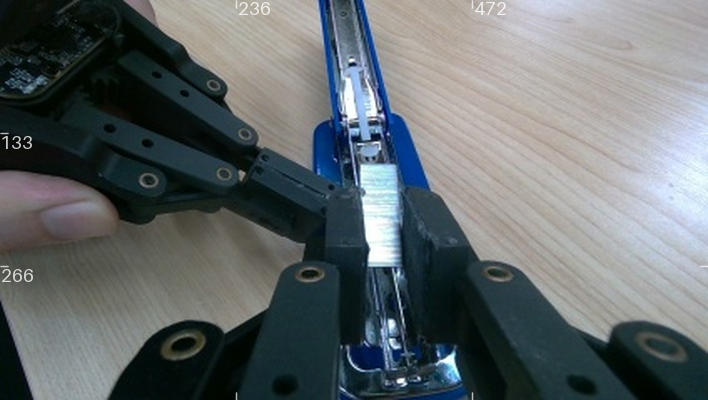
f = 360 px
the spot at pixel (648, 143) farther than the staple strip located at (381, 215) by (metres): 0.091
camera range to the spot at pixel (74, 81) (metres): 0.104
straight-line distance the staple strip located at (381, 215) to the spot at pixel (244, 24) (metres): 0.229
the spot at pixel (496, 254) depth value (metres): 0.155
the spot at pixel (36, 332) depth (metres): 0.146
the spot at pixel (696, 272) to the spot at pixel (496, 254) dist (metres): 0.080
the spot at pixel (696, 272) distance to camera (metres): 0.147
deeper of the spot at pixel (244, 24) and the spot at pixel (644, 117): spot at pixel (244, 24)
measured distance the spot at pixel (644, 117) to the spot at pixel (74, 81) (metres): 0.256
